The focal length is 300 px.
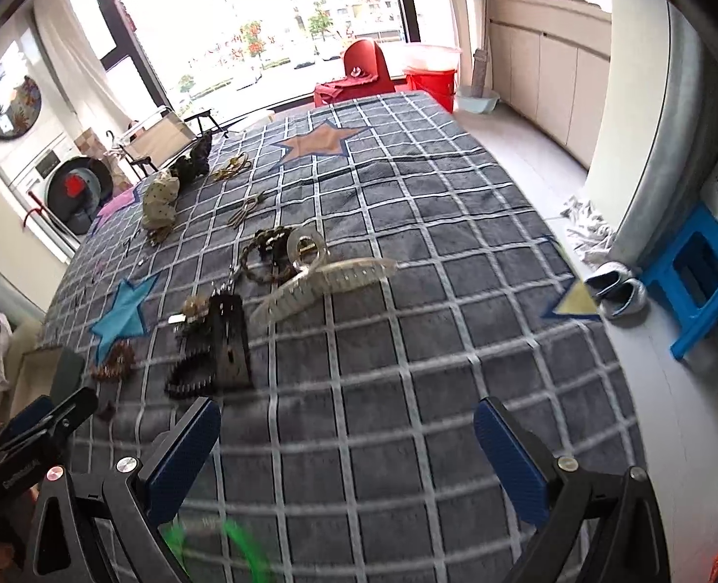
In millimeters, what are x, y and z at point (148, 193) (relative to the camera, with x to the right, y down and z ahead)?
(-274, -136, 312)

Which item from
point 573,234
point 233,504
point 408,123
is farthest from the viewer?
point 573,234

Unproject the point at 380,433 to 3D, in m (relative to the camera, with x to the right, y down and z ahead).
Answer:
(0.013, 0.080, 0.157)

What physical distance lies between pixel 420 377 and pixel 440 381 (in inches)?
0.49

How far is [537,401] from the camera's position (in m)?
0.15

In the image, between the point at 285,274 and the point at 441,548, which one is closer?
the point at 441,548

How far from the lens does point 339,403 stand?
17.1 centimetres

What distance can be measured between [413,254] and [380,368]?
3.72 inches

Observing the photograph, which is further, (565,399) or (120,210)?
(120,210)

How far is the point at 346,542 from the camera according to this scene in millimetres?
121

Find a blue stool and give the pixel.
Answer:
(696, 283)

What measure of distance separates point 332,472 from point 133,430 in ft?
0.58

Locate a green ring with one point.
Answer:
(245, 566)

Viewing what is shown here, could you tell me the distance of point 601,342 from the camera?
0.15m

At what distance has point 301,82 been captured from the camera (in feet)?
5.49

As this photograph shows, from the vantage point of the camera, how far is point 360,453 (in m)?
0.15

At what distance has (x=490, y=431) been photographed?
0.293 ft

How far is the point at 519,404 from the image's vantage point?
0.15 metres
